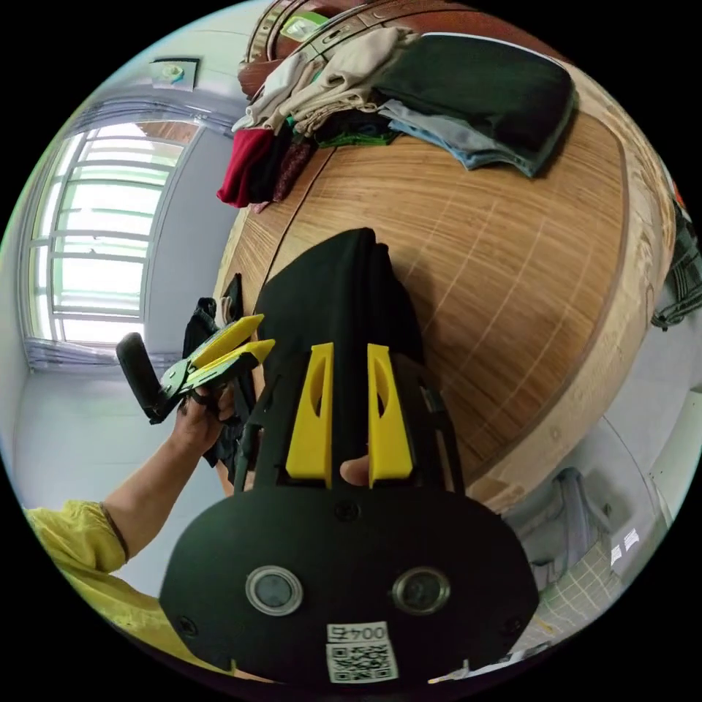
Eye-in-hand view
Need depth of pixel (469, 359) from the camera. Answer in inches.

7.6 inches

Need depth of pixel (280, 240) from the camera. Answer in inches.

19.3 inches

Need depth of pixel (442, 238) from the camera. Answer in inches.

8.3 inches

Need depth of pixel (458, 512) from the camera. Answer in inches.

1.7 inches

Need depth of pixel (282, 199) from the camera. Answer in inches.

20.7 inches

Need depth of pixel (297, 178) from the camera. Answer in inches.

19.0 inches

